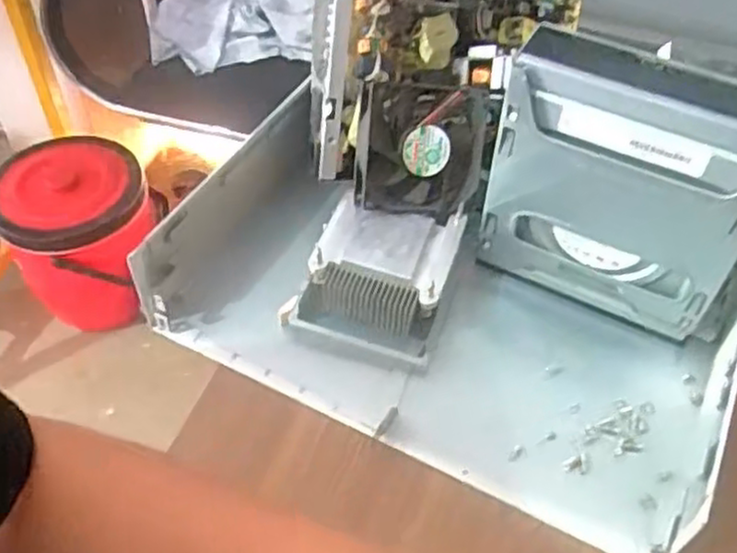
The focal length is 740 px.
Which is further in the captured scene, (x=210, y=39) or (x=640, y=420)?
(x=210, y=39)

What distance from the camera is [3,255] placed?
1.195 m

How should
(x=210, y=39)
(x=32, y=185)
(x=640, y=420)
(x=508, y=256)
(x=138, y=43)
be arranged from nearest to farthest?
(x=640, y=420) → (x=508, y=256) → (x=210, y=39) → (x=32, y=185) → (x=138, y=43)

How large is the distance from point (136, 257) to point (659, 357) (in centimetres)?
32.8

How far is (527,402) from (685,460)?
0.093 m

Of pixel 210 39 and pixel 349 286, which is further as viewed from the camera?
pixel 210 39

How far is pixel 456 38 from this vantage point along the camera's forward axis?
0.531 metres

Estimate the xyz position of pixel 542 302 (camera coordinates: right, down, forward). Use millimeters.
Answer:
(116, 18, 491)

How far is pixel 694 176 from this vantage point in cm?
38.3

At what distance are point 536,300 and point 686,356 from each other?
99mm

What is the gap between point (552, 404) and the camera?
0.440 metres

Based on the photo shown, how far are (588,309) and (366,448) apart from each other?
0.177 meters

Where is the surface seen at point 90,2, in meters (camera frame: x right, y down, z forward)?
(-0.507, -0.500, 1.350)

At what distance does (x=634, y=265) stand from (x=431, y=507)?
0.618 ft

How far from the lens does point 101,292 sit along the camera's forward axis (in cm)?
126.1

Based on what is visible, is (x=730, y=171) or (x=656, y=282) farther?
(x=656, y=282)

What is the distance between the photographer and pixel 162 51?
1005 millimetres

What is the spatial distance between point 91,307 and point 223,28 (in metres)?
0.540

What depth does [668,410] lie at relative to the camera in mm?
436

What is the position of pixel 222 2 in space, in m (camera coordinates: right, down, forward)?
(-0.208, -0.390, 1.051)

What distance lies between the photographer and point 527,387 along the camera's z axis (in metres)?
0.448

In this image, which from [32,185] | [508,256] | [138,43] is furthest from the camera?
[138,43]

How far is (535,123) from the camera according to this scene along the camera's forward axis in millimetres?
407
